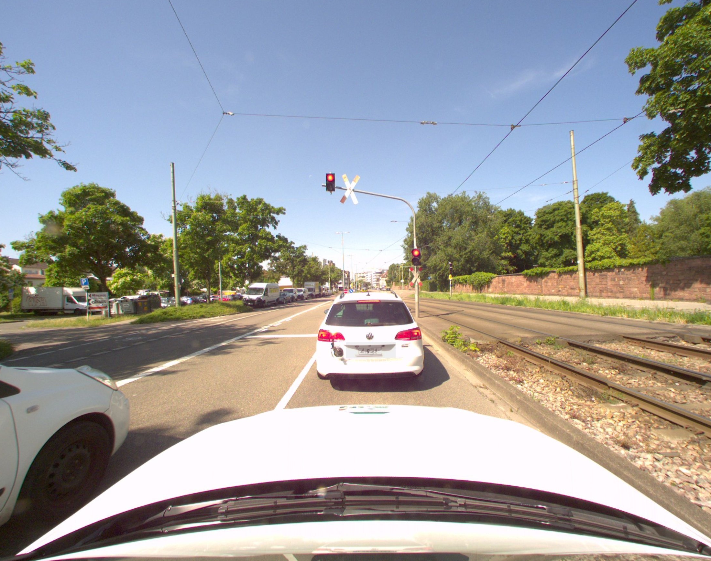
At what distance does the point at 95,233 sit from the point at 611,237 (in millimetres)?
84425

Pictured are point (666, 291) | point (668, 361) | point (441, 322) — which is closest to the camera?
point (668, 361)

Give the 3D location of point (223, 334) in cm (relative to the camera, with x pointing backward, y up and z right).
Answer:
(-1122, -190, -470)

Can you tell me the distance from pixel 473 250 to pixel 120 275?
181 feet

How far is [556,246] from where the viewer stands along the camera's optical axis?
7638 cm

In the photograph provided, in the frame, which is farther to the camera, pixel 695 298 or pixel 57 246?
pixel 57 246

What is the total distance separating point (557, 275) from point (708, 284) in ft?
34.2

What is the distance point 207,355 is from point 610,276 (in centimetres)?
2166

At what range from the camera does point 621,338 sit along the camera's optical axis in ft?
25.0

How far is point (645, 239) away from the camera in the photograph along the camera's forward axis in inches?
2450

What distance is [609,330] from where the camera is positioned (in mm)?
8205

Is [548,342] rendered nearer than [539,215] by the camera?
Yes

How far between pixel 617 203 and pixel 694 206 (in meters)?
11.8

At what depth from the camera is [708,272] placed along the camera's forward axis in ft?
42.8

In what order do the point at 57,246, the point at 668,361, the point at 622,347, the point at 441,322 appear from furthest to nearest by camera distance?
the point at 57,246, the point at 441,322, the point at 622,347, the point at 668,361

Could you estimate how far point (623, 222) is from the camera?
73.2 meters

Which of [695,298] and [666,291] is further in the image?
[666,291]

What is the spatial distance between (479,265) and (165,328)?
52.3 m

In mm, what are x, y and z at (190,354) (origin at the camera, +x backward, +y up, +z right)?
(-7622, -1760, -3996)

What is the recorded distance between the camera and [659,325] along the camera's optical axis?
8.65 m

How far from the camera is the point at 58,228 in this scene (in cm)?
2182

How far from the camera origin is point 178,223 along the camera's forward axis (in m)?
25.0

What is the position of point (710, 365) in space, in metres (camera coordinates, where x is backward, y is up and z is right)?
(-5.29, -1.45, 6.12)
